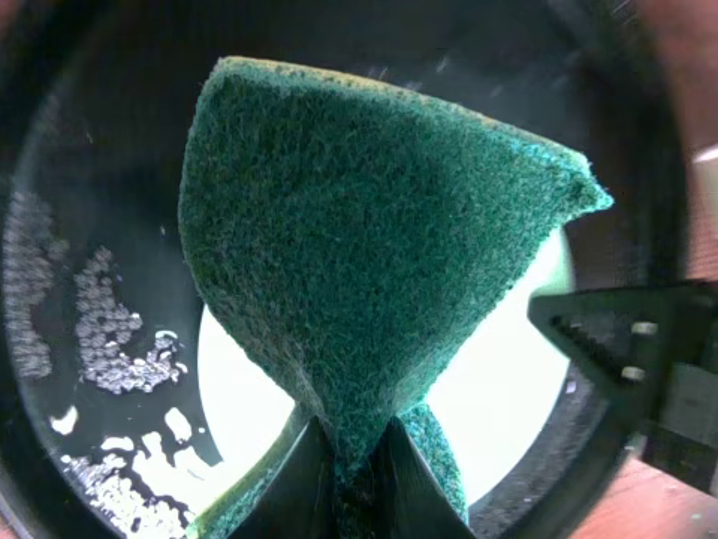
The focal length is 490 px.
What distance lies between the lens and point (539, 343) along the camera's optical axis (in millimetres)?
276

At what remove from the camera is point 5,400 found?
17.5 centimetres

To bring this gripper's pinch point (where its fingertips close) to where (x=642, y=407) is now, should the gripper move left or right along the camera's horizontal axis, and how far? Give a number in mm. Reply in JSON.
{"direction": "right", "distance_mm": 119}

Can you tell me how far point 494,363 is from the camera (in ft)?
0.873

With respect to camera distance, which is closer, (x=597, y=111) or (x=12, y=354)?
(x=12, y=354)

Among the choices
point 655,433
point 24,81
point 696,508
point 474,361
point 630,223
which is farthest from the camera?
point 696,508

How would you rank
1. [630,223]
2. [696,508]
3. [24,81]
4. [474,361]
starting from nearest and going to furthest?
[24,81], [474,361], [630,223], [696,508]

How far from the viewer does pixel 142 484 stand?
20.1 cm

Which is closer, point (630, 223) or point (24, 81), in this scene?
point (24, 81)

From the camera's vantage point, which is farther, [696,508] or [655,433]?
[696,508]

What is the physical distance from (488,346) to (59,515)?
0.210 m

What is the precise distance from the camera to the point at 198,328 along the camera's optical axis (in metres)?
0.203

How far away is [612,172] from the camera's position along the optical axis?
0.935ft

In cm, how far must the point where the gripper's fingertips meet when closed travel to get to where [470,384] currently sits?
18.0

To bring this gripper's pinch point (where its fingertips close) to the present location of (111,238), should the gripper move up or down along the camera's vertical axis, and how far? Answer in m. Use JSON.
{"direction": "up", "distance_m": 0.046}

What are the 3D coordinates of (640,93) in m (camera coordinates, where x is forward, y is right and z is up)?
(0.281, 0.163, 0.102)

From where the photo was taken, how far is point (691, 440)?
18.7 centimetres

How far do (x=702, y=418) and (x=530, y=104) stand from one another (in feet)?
0.547

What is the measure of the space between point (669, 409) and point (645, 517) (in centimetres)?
21.6

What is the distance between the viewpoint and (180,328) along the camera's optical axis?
0.656 feet

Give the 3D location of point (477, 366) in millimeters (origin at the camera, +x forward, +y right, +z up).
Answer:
(262, 64, -52)

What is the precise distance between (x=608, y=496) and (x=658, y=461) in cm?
16.4

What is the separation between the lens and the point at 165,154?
18.9 cm

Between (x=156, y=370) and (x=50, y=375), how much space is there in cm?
3.8

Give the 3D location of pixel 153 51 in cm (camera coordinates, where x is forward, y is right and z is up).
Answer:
(18.2, -7.8, 8.2)

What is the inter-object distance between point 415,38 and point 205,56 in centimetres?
9.6

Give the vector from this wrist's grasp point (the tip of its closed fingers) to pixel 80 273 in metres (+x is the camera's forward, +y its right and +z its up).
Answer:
(0.087, -0.104, 0.033)
